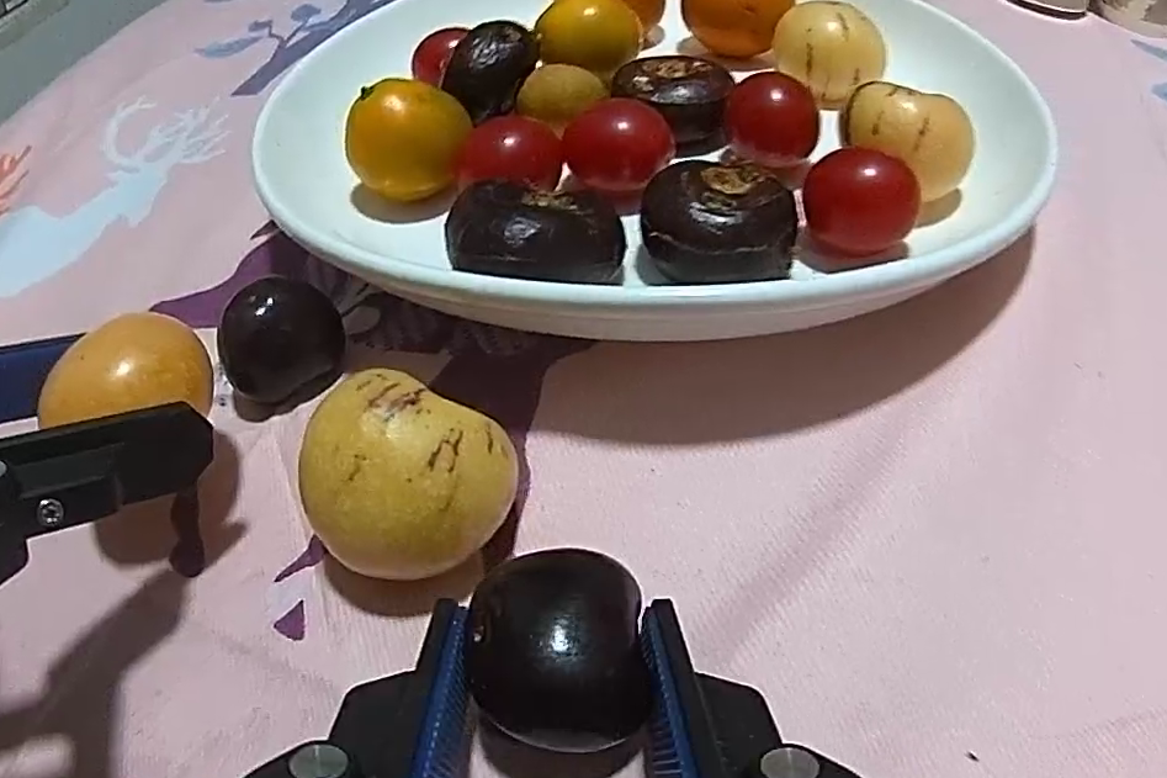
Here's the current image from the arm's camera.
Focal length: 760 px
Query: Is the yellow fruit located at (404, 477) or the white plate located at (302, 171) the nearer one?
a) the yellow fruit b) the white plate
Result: a)
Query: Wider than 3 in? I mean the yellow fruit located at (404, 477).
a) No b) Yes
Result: a)
